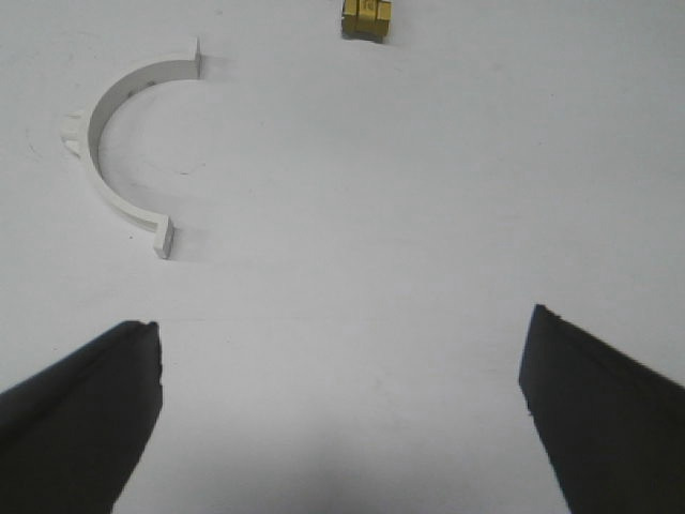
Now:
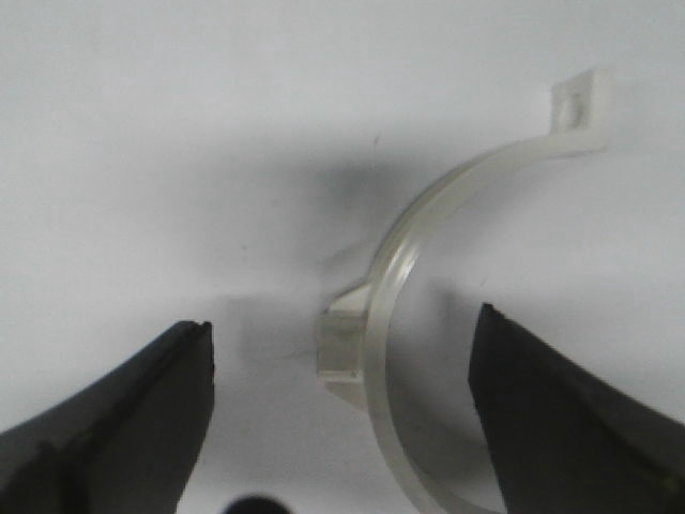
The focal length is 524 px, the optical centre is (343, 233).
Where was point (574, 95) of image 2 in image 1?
[624, 130]
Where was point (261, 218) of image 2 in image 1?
[501, 160]
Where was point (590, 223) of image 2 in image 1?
[637, 179]
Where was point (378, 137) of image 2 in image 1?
[547, 136]
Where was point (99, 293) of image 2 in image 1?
[437, 179]
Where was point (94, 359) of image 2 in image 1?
[434, 204]
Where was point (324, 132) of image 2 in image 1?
[526, 131]
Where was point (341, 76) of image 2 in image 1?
[532, 113]
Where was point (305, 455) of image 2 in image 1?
[522, 257]
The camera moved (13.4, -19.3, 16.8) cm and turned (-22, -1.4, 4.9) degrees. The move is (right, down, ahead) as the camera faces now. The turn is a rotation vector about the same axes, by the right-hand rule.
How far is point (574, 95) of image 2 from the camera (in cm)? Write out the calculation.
Same point in image 1: (624, 130)
Lens distortion: small
With the camera's turn undone = (624, 130) rotated by (22, 1.4, -4.9) degrees = (673, -144)
Parallax in y = -144 - 95 = -239 px
Pixels from centre = -144 - 233 = -377 px
Depth = (focal length * move down - pixels from centre * move ahead) / parallax = (524 * (-19.3) - (-377) * 16.8) / (-239) = (-10113.2 - (-6333.6)) / (-239) = -3779.6 / (-239) = 15.8 cm
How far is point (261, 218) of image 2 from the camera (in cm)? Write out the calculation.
Same point in image 1: (501, 160)
Lens distortion: small
With the camera's turn undone = (501, 160) rotated by (22, 1.4, -4.9) degrees = (523, -87)
Parallax in y = -87 - 218 = -305 px
Pixels from centre = -87 - 233 = -320 px
Depth = (focal length * move down - pixels from centre * move ahead) / parallax = (524 * (-19.3) - (-320) * 16.8) / (-305) = (-10113.2 - (-5376)) / (-305) = -4737.2 / (-305) = 15.5 cm
